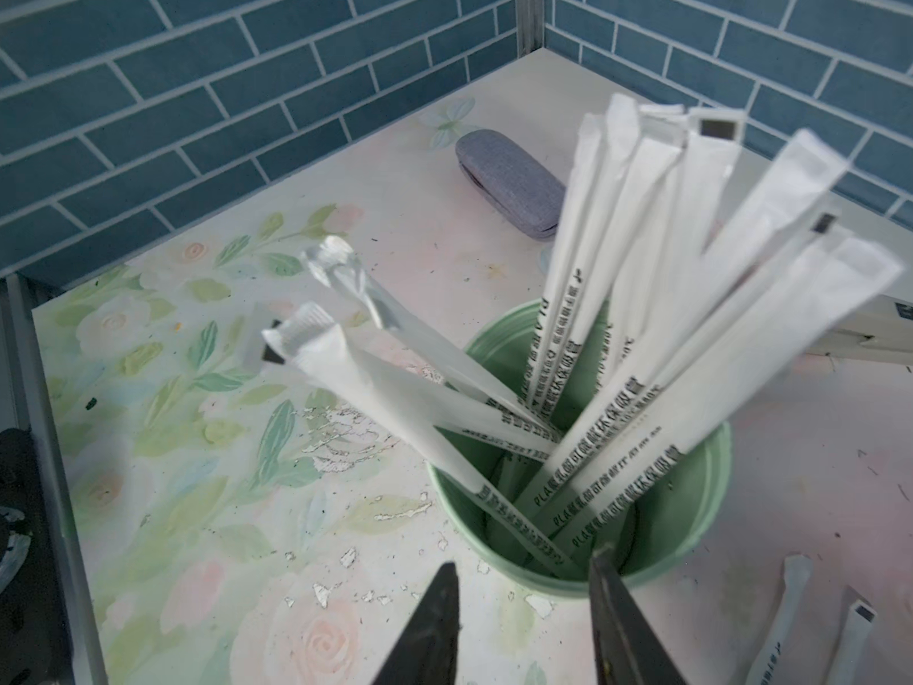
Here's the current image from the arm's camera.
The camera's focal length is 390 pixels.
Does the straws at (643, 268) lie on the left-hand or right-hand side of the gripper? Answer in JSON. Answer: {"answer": "right"}
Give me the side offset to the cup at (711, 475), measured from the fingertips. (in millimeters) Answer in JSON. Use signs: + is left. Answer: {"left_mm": -68}
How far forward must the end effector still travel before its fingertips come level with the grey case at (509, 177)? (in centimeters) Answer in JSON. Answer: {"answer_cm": 36.4}
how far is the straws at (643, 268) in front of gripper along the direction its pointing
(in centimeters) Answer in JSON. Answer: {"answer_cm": 7.6}
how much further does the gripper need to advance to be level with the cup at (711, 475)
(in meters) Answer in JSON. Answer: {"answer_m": 0.041}
